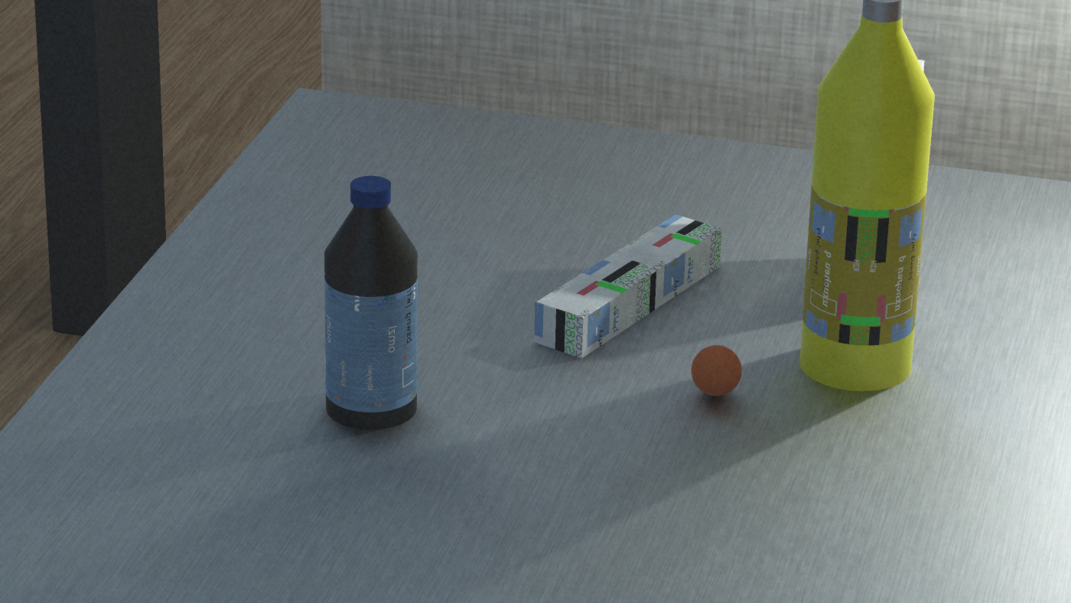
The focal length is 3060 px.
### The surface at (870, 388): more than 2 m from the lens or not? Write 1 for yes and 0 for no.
1

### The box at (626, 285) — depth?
about 2.45 m

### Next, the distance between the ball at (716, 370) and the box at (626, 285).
about 0.14 m

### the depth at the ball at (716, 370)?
about 2.34 m

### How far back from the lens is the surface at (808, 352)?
about 2.39 m

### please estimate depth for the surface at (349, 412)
about 2.31 m

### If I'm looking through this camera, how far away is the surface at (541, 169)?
about 2.74 m

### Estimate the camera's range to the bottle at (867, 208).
about 2.31 m

